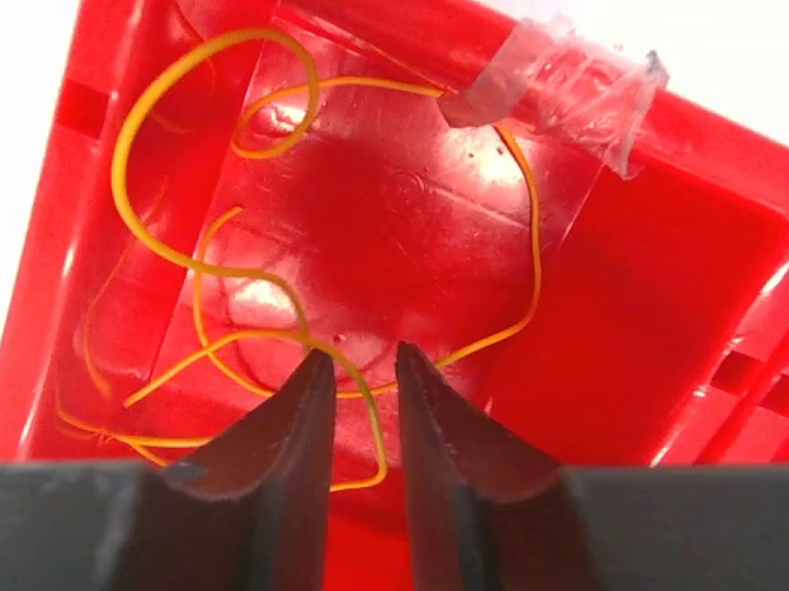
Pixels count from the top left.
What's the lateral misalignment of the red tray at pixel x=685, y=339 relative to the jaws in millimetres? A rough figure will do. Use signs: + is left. -59
